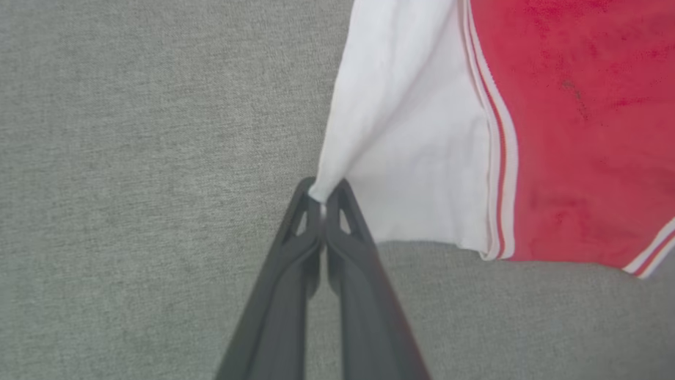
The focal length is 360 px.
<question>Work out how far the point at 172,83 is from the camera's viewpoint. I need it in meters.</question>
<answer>Its depth is about 0.181 meters.</answer>
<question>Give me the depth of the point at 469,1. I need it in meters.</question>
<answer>It's 0.192 meters away.</answer>
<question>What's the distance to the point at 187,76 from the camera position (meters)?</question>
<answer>About 0.182 meters from the camera.</answer>
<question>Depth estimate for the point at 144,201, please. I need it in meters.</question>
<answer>Estimated at 0.172 meters.</answer>
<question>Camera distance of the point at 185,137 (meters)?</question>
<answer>Roughly 0.177 meters.</answer>
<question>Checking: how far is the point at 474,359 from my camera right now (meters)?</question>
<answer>It's about 0.179 meters away.</answer>
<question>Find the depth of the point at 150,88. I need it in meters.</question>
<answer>It's 0.180 meters away.</answer>
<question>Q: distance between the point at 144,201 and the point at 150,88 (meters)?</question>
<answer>Approximately 0.058 meters.</answer>
